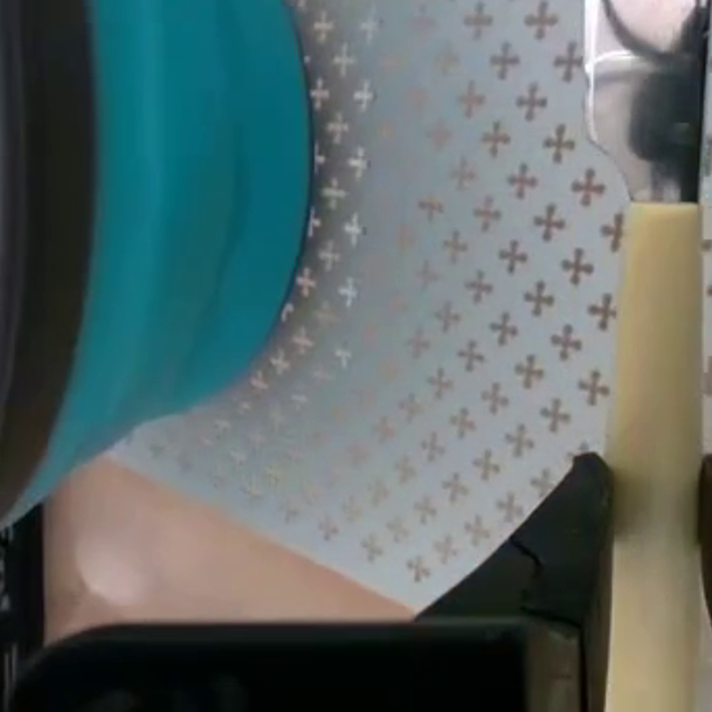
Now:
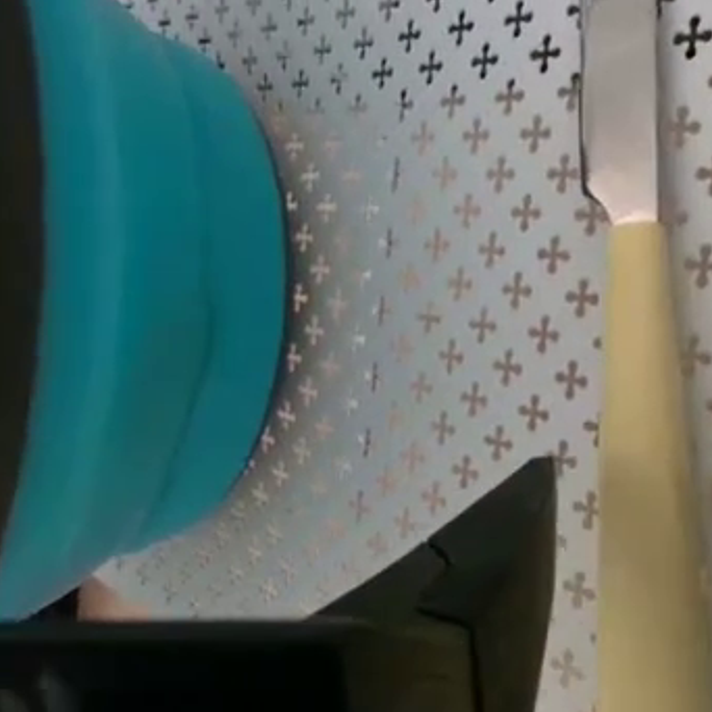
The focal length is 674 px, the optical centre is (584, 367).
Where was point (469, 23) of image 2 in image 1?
out of view
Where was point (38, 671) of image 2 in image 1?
on the gripper
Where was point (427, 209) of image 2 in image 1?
[428, 96]
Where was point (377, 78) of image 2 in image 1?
out of view
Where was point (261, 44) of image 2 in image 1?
out of view
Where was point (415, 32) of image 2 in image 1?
out of view
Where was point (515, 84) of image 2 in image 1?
out of view
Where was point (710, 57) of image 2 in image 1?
out of view
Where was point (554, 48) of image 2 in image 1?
out of view
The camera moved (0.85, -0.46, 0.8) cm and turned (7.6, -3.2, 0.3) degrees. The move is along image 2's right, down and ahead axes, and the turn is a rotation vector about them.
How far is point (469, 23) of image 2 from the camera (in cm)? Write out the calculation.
Same point in image 1: out of view, so can't triangulate
Depth by eye ~ 14.2 cm
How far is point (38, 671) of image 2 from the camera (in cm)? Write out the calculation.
Same point in image 1: it moves with the camera, so can't triangulate
Depth by eye ~ 3.5 cm
